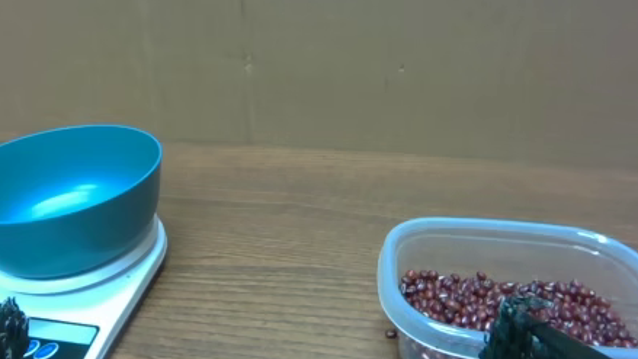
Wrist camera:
For the spot at pixel (x=74, y=196) and the spot at pixel (x=538, y=263), how much farther from the camera is the first? Answer in metres. Digits only.
0.073

If you stretched a string from the spot at pixel (x=538, y=263) straight to the spot at pixel (x=74, y=196), how long would it be? Answer in metres. Digits only.
0.389

the depth at the spot at pixel (x=180, y=244)? Answer in metres. Digits only.
0.438

Can you tell how far the spot at pixel (x=111, y=16) is from the camera? Answer in metres. Digits only.
0.589

What's the depth of the spot at pixel (x=600, y=356) in this frame? Answer in metres. Digits only.
0.078

Which one is closer up, the spot at pixel (x=483, y=9) or the spot at pixel (x=462, y=353)?
spot at pixel (x=462, y=353)

